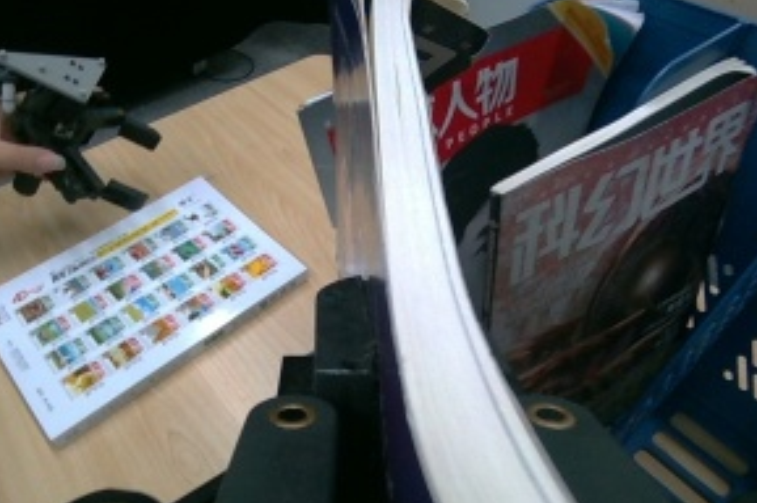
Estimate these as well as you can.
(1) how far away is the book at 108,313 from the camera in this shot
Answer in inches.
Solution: 20.1 in
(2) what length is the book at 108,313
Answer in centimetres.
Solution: 25.4 cm
